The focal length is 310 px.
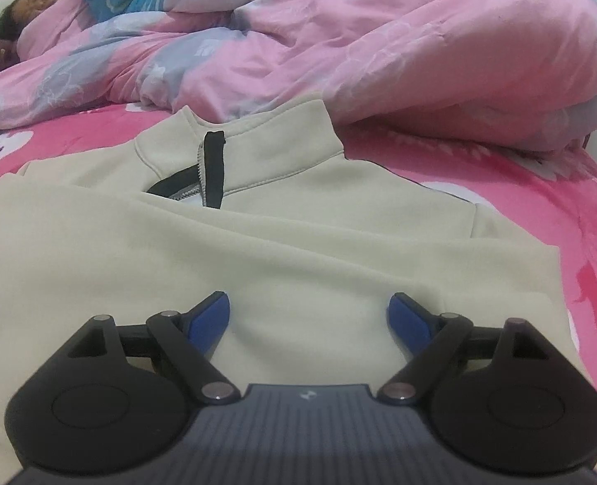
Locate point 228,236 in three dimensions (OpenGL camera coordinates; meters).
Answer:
(-0.037, 0.003, -0.161)

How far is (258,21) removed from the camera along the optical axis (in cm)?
36.8

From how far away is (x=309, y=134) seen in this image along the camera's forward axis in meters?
0.223

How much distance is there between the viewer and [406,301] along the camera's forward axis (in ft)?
0.380

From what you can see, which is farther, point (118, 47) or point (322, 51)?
point (118, 47)

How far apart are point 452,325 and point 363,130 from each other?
0.922 feet

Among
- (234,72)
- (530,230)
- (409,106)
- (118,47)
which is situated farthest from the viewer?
(118,47)

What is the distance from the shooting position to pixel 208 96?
0.298 m

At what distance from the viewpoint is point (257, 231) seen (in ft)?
0.562

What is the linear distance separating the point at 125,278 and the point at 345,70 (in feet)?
0.778

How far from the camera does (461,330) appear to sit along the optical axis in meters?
0.079

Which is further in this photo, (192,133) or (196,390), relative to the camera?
(192,133)

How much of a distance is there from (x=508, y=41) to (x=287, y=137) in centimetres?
21.2

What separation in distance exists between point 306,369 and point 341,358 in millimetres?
16

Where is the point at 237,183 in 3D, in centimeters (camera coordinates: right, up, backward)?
(-4.3, 4.1, -21.2)

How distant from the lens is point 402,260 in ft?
0.546

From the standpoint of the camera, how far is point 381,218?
0.198 meters

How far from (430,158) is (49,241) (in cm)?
33.4

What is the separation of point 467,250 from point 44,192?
29.7 cm

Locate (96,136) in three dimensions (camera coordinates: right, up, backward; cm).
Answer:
(-25.8, 13.0, -31.4)

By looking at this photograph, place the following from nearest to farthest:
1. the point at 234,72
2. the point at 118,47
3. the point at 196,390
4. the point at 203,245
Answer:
the point at 196,390
the point at 203,245
the point at 234,72
the point at 118,47

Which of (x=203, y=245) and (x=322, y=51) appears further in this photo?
(x=322, y=51)

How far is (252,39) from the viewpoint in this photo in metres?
0.352
